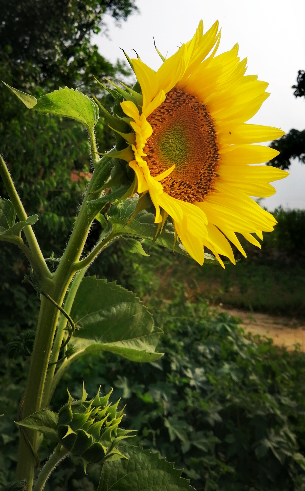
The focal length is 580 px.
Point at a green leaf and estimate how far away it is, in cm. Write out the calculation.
Pixel: (147, 227)
Opposite edges: (110, 208), (229, 262)
Span in the image = sqrt((229 - 110)^2 + (262 - 208)^2) = 131 px
True span: about 9.1 cm
Distance = focal length * true span / span in the image = 580 * 9.1 / 131 = 40.3 cm
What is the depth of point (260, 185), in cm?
43.2
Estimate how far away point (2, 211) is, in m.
0.40
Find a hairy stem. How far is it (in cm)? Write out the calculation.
Pixel: (48, 310)
Opposite edges: (28, 489), (92, 131)
Span in the image = sqrt((92 - 28)^2 + (489 - 131)^2) = 364 px
True span: about 25.6 cm
Distance = focal length * true span / span in the image = 580 * 25.6 / 364 = 40.8 cm
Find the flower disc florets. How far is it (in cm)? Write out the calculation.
Pixel: (183, 146)
Opposite edges: (174, 87), (191, 201)
Span in the image = sqrt((191 - 174)^2 + (201 - 87)^2) = 115 px
True span: about 8.4 cm
Distance = focal length * true span / span in the image = 580 * 8.4 / 115 = 42.4 cm
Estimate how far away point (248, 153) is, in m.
0.44
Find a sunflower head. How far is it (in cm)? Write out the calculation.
Pixel: (198, 145)
Opposite edges: (176, 52), (233, 262)
Span in the image = sqrt((233 - 176)^2 + (262 - 52)^2) = 218 px
True span: about 15.7 cm
Distance = focal length * true span / span in the image = 580 * 15.7 / 218 = 41.8 cm
